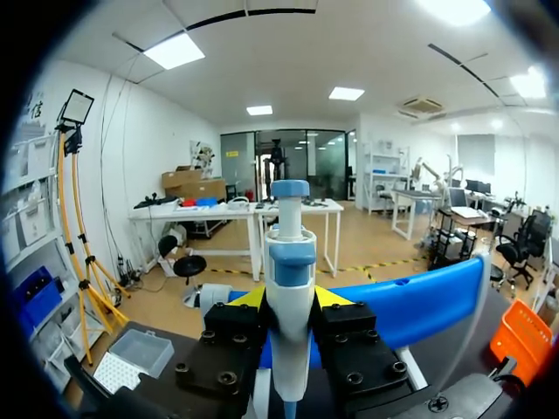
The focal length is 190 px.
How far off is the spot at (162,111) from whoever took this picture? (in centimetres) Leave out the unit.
223.0
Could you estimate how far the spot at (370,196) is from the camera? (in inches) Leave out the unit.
160.4
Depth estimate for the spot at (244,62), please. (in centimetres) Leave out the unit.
178.6
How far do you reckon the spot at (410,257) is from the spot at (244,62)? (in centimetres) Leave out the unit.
345.0
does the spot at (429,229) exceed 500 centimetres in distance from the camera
no
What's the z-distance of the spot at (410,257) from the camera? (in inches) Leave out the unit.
80.2
